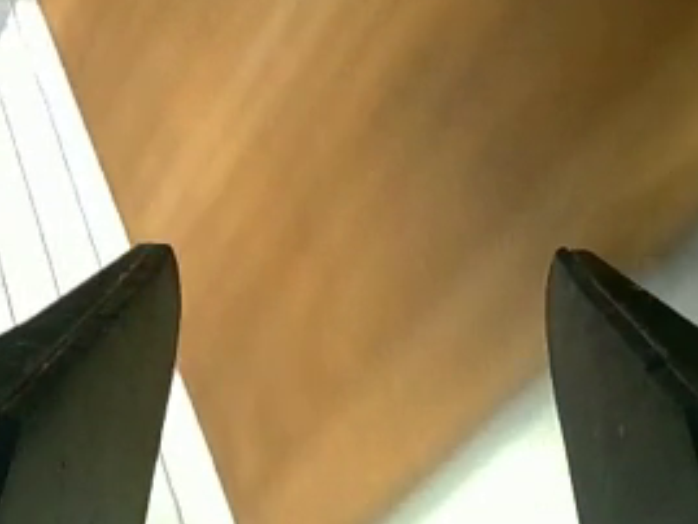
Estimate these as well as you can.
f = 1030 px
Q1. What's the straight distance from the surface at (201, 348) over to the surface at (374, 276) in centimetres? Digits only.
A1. 5.9

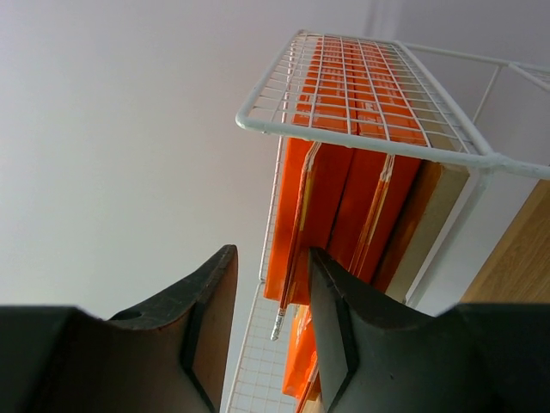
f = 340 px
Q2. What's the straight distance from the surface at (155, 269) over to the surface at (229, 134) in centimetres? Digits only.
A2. 23.5

